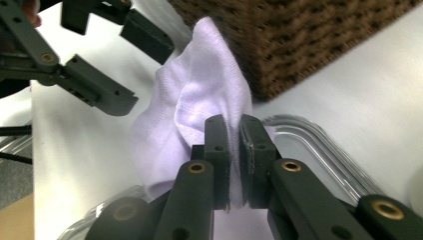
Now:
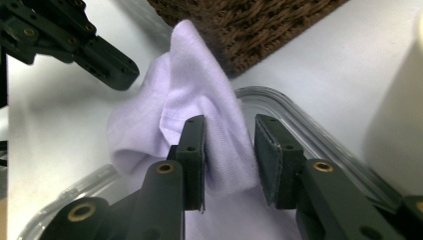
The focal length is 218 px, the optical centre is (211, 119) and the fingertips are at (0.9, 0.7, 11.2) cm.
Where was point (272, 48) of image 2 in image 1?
[308, 74]
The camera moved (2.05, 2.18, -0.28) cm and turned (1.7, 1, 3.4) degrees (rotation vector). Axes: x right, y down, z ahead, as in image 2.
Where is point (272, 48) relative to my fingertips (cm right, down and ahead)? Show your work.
Match in image 1: (308, 74)
Lens distortion: small
With the camera's turn undone = (308, 74) rotated by (-1.7, -1, -3.4) degrees = (300, 76)
Parallax in x = 300 − 272 = 28 px
Pixels from centre = 300 − 211 = 89 px
Depth = (focal length × move right − pixels from centre × move ahead) / parallax = (218 × 2.05 − 89 × (-0.28)) / 28 = (446.9 − (-24.92)) / 28 = 471.82 / 28 = 16.9 cm
Right of the camera = (x − centre x) × depth / focal length = (272 − 211) × 16.9 / 218 = 4.7 cm
Down from the camera = (y − centre y) × depth / focal length = (48 − 119) × 16.9 / 218 = -5.5 cm
Offset = (right, down, depth) − fingertips = (4.7, -5.5, 16.9) − (0.9, 0.7, 11.2) = (3.8, -6.2, 5.7) cm
Between the fingers? no
